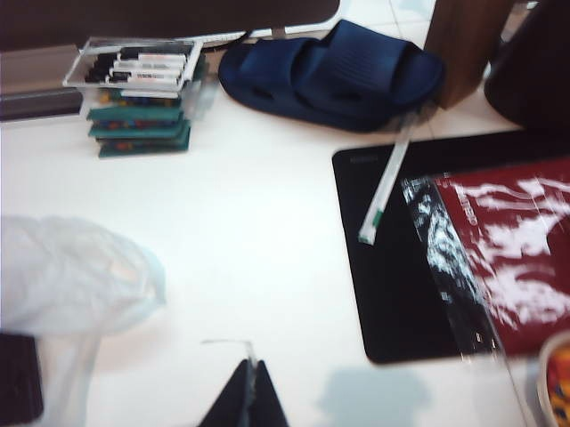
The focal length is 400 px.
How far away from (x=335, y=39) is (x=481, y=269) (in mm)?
320

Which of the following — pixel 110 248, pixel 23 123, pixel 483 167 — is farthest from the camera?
pixel 23 123

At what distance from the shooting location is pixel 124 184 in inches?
21.75

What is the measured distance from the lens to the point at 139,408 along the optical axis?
404mm

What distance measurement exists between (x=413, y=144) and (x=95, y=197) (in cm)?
43.2

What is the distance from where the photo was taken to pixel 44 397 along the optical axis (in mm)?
415

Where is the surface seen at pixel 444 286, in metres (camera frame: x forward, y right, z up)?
(0.441, 0.168, -0.080)

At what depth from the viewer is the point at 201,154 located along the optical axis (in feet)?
1.87

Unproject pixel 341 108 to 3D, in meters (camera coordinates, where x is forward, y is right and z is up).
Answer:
(0.536, 0.068, 0.138)

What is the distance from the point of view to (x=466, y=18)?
1.545ft

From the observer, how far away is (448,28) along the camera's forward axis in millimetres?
497

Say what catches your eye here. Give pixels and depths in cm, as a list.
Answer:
- dark slab (17, 378): 41.3 cm
- bag (67, 276): 42.1 cm

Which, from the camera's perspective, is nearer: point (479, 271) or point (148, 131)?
point (479, 271)

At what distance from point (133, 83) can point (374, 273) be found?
1.335 feet

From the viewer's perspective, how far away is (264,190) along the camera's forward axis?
1.739 feet

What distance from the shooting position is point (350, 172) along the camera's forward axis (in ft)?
1.74

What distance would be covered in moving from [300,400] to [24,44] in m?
0.69
